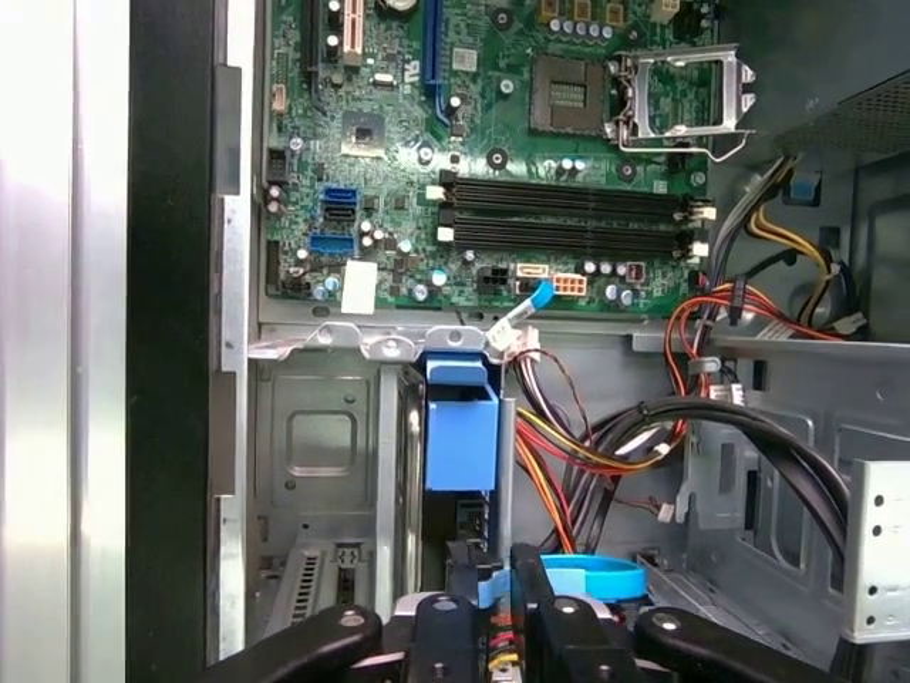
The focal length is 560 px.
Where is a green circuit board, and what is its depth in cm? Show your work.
Pixel: (361, 127)
Endpoints: (268, 146), (703, 159)
Apparent size = √((703 − 268)² + (159 − 146)²) = 435 px
Physical size ≈ 23.9 cm
Distance from the camera = focal length × physical size / apparent size = 560 × 23.9 / 435 = 30.8 cm
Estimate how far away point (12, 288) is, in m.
0.13
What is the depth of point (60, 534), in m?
0.13
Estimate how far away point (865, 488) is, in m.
0.18
